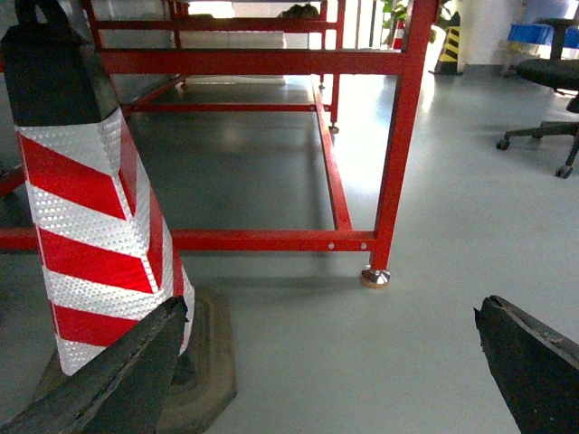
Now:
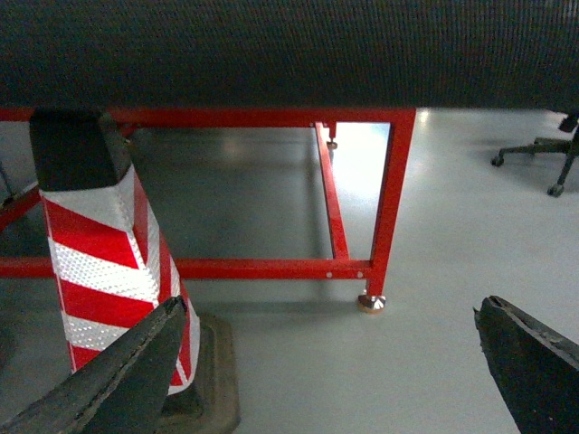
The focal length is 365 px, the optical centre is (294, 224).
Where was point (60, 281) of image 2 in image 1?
[39, 232]
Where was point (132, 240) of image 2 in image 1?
[118, 186]
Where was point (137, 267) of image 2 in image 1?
[123, 217]
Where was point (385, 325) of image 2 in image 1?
[389, 300]
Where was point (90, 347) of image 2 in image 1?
[73, 307]
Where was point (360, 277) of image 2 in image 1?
[364, 248]
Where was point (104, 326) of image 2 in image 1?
[89, 284]
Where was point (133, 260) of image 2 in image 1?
[119, 210]
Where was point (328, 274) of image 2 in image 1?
[330, 245]
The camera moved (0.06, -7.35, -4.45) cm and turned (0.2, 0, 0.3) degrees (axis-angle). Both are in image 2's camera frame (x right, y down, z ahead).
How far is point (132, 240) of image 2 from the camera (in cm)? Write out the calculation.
Match in image 1: (118, 186)
Lens distortion: small
With the camera's turn undone = (118, 186) rotated by (-0.2, 0, -0.3) degrees = (118, 188)
Shift in y = 188 - 240 = -52 px
Pixels from centre = 188 - 224 = -36 px
Depth = (focal length · move down - pixels from centre · move ahead) / shift = (365 · (-7.35) - (-36) · (-4.45)) / (-52) = (-2682.75 - 160.2) / (-52) = -2842.95 / (-52) = 54.7 cm
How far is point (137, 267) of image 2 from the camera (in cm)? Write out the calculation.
Match in image 1: (123, 217)
Lens distortion: small
With the camera's turn undone = (123, 217) rotated by (-0.2, 0, -0.3) degrees = (123, 219)
Shift in y = 219 - 267 = -48 px
Pixels from centre = 219 - 224 = -5 px
Depth = (focal length · move down - pixels from centre · move ahead) / shift = (365 · (-7.35) - (-5) · (-4.45)) / (-48) = (-2682.75 - 22.25) / (-48) = -2705 / (-48) = 56.4 cm
